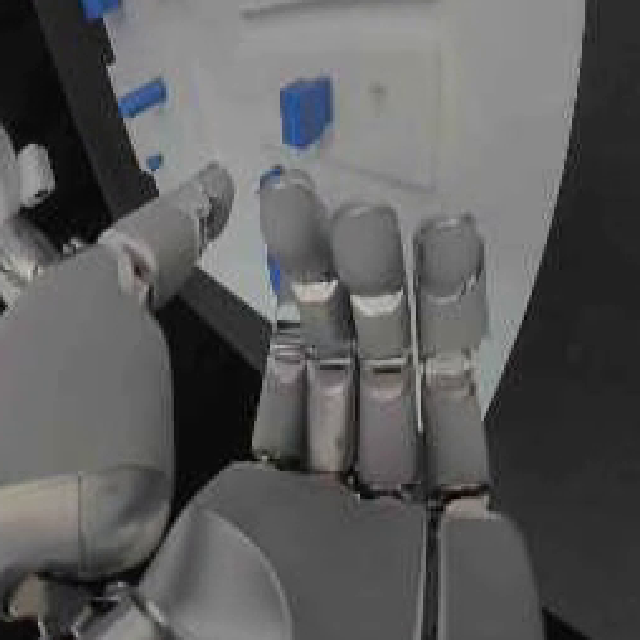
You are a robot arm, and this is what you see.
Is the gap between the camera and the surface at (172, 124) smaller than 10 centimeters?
no
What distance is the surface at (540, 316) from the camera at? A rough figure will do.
15 centimeters
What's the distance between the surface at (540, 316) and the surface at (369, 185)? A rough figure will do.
10 centimeters
